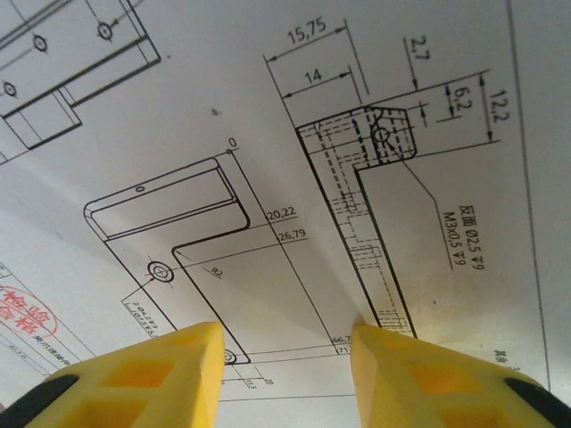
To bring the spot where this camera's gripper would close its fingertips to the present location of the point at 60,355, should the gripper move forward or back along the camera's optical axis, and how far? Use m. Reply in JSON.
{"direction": "forward", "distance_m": 0.040}

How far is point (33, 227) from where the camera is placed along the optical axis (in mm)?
96

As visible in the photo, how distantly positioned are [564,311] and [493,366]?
0.077 ft

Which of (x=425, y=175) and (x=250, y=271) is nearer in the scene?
(x=425, y=175)

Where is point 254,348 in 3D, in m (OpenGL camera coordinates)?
(-0.009, -0.040, -0.105)

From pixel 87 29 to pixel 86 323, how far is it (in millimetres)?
94

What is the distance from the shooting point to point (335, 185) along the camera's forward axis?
0.231ft

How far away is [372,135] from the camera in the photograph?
64 mm

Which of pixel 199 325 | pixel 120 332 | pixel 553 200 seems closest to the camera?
pixel 553 200

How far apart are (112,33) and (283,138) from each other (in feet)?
0.118

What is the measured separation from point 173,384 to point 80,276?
0.060 meters

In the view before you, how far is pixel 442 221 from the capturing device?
0.230 feet

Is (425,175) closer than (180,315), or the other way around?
(425,175)

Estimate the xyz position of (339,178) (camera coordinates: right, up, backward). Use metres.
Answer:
(0.011, 0.007, -0.069)

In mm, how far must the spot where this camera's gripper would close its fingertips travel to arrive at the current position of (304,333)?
5

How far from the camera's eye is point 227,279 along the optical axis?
91mm

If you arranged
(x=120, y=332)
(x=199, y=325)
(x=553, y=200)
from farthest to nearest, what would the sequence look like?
1. (x=120, y=332)
2. (x=199, y=325)
3. (x=553, y=200)

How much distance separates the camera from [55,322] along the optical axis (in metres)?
0.121

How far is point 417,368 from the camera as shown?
7.0 cm

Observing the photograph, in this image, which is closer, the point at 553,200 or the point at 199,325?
the point at 553,200

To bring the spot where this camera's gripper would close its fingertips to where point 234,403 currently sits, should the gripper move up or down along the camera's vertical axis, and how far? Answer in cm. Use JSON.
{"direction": "down", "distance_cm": 3.5}

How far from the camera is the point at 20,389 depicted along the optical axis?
6.29 inches

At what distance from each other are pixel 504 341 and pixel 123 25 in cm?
10.7

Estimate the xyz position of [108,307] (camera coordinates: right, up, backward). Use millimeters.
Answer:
(-55, -29, -109)

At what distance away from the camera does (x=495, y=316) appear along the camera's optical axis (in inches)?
3.16

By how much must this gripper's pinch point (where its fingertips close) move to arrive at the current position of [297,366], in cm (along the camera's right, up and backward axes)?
(0.3, -1.2, -1.2)
